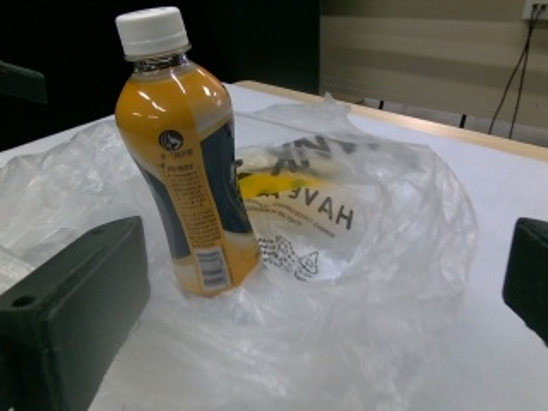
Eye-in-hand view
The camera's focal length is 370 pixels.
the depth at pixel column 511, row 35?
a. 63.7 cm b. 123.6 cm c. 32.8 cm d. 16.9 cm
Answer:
b.
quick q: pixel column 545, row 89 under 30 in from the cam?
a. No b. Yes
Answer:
a.
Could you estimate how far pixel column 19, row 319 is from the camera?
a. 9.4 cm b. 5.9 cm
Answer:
b.
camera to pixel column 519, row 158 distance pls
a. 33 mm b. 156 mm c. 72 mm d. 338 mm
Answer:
d.
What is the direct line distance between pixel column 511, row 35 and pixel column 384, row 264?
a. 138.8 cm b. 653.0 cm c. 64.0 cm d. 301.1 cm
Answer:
a.
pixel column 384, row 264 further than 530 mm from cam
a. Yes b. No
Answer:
b.
